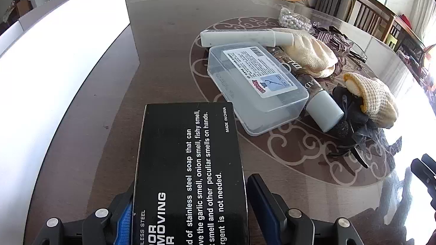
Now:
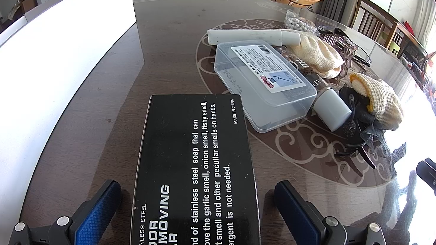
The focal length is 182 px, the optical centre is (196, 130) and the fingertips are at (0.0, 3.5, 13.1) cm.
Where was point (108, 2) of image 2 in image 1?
[100, 7]
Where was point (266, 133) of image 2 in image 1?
[258, 136]
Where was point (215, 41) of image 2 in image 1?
[208, 43]
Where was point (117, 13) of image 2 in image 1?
[110, 17]
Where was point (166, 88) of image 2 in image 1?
[161, 93]
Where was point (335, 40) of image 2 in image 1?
[330, 37]
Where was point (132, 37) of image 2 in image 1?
[127, 39]
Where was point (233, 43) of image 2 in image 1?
[226, 46]
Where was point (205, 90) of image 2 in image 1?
[199, 95]
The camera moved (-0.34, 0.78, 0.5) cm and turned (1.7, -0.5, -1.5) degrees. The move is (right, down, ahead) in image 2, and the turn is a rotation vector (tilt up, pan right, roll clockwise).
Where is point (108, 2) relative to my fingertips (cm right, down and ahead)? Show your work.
Match in image 1: (100, 7)
Lens distortion: too large to triangulate
Depth ≈ 17.9 cm
Right of the camera ≈ -11.9 cm
Down from the camera ≈ -17.3 cm
Offset = (right, down, depth) - fingertips = (-11.9, -17.3, 17.9) - (0.0, 3.5, 13.1) = (-11.9, -20.8, 4.8) cm
Between the fingers? no
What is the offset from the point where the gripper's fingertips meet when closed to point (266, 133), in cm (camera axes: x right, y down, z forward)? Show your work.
Match in image 1: (258, 136)
Lens distortion: small
With the camera's turn undone = (258, 136) rotated by (-1.7, 0.5, 1.5) degrees = (260, 143)
Disparity in y = 143 - 133 = 10 px
Pixels from centre = 143 - 130 = 13 px
Depth = (focal length × move down - pixels from centre × move ahead) / disparity = (182 × 0.78 - 13 × 0.5) / 10 = (141.96 - 6.5) / 10 = 135.46 / 10 = 13.5 cm
Right of the camera ≈ 5.5 cm
Down from the camera ≈ 0.3 cm
Offset = (right, down, depth) - fingertips = (5.5, 0.3, 13.5) - (0.0, 3.5, 13.1) = (5.5, -3.2, 0.4) cm
Between the fingers? no
